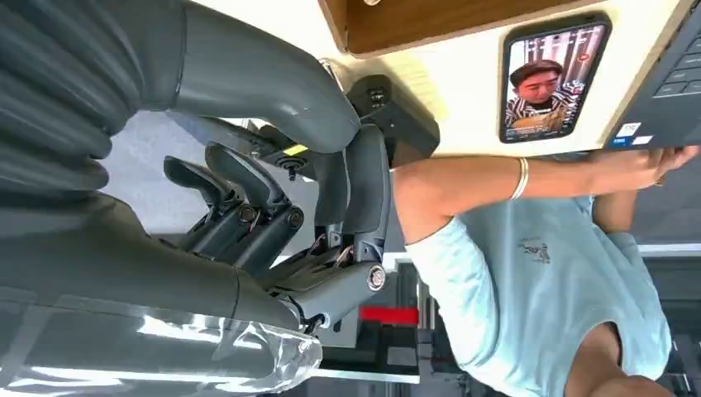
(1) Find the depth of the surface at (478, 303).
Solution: Around 20.3 inches.
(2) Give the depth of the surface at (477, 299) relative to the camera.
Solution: Around 20.3 inches.
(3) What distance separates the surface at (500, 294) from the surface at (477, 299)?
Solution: Around 2.1 inches.
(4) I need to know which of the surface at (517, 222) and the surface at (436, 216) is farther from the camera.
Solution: The surface at (517, 222).
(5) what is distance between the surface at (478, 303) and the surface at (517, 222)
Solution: Around 6.7 inches.
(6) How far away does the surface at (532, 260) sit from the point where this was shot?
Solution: Around 22.2 inches.
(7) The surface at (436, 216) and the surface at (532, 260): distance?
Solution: Around 8.1 inches.
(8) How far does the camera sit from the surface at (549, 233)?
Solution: Around 23.2 inches.
